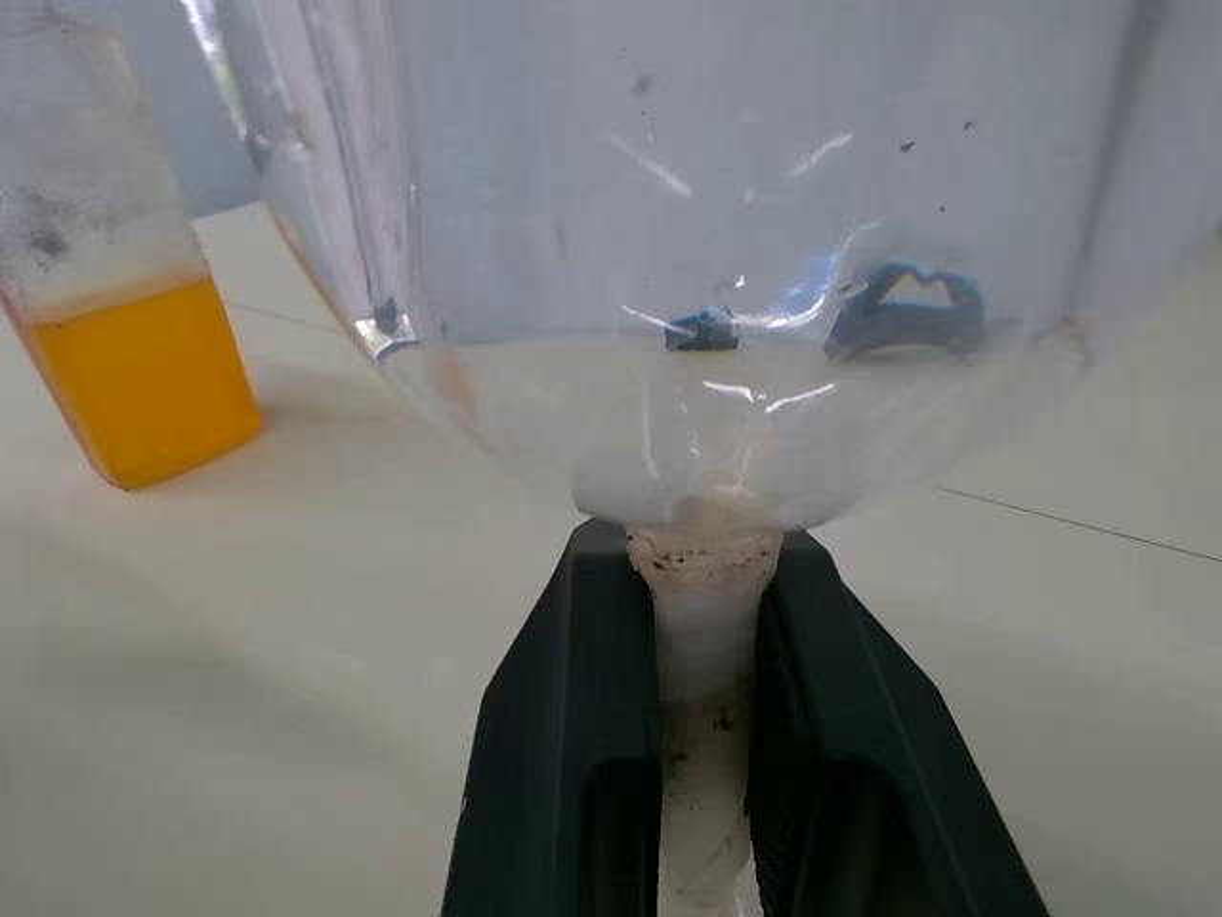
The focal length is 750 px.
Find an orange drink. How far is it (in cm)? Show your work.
Pixel: (136, 381)
Edge pixels: (118, 304), (175, 477)
Span in the image = sqrt((175 - 118)**2 + (477 - 304)**2) = 182 px
Actual span ~ 6.1 cm
Depth = focal length * actual span / span in the image = 750 * 6.1 / 182 = 25.1 cm
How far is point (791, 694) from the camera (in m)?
0.063
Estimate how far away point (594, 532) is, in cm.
7.9
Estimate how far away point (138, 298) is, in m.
0.234
